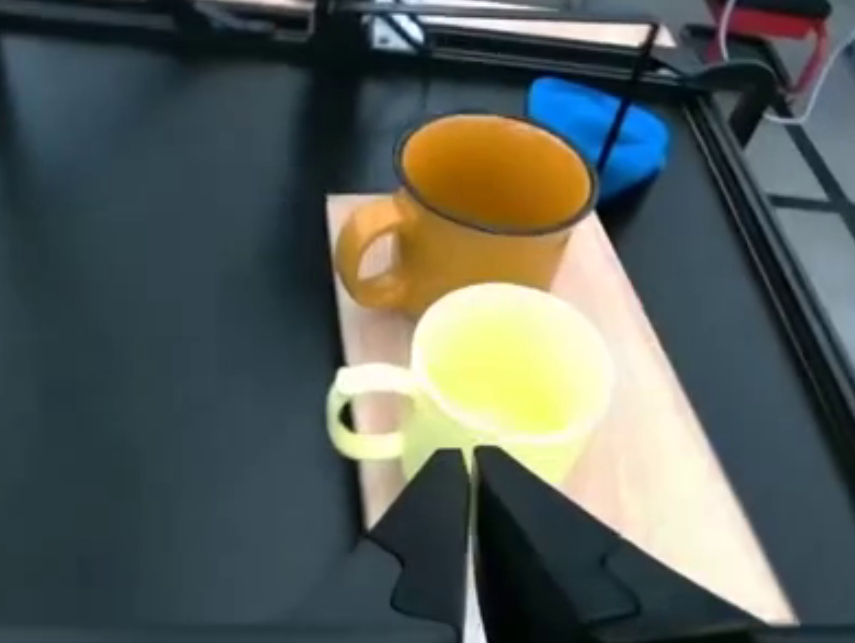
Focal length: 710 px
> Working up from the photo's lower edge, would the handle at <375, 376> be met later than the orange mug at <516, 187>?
No.
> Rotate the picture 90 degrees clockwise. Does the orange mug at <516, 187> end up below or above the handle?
Below.
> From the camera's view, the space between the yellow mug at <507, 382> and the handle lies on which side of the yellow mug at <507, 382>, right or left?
Left.
